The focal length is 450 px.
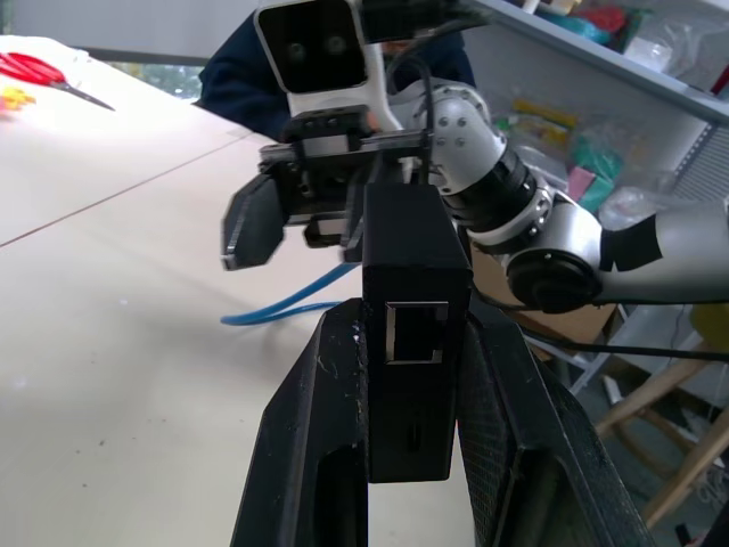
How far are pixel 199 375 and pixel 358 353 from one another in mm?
242

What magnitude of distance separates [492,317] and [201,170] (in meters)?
0.511

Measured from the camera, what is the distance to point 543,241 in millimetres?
301

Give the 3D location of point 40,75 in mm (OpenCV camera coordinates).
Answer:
(-394, -246, 535)

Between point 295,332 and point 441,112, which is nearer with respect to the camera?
point 441,112

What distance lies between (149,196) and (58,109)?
0.194 m

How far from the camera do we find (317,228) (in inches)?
8.39

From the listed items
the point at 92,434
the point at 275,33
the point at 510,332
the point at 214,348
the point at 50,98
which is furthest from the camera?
the point at 50,98

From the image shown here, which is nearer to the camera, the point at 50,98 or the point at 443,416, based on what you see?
the point at 443,416

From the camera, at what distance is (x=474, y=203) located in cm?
29.1

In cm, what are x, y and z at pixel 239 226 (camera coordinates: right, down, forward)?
(-4.4, -1.8, 15.6)

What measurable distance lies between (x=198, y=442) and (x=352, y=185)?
168mm

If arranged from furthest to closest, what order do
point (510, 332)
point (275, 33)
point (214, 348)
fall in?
point (214, 348) > point (275, 33) > point (510, 332)

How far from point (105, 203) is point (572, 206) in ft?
1.260

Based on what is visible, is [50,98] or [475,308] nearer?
[475,308]

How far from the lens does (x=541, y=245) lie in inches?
11.83

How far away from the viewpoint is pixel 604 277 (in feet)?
0.997

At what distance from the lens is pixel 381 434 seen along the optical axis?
0.094m

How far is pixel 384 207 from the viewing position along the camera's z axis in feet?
0.343

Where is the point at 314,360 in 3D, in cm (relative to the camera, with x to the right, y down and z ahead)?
(-0.8, 1.3, 7.1)

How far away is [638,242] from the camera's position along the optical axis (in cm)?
29.0

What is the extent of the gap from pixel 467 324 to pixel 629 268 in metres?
0.261

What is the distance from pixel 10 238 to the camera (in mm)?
313
